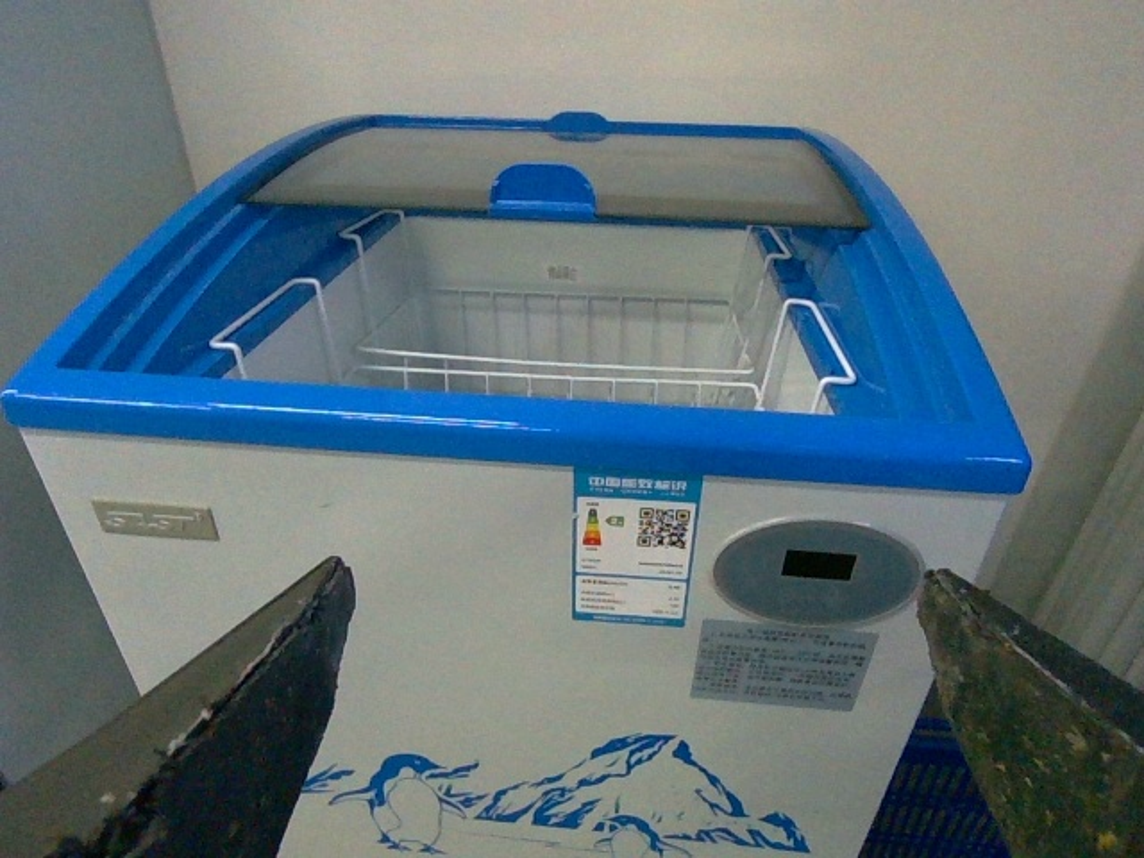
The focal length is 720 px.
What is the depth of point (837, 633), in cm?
38.9
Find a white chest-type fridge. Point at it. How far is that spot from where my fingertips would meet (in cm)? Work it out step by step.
Where the fingertips would meet: pixel (634, 588), depth: about 10.2 cm
White chest-type fridge: pixel (467, 410), depth: about 35.4 cm
Forward = object depth - fingertip depth = 35.4 - 10.2 = 25.2 cm
Right of the fingertips: about -6.0 cm
Down from the fingertips: about -3.5 cm
Straight-line distance = sqrt(forward^2 + right^2 + down^2) = sqrt(25.2^2 + (-6.0)^2 + (-3.5)^2) = 26.1 cm
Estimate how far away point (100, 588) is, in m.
0.44
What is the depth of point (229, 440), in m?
0.37
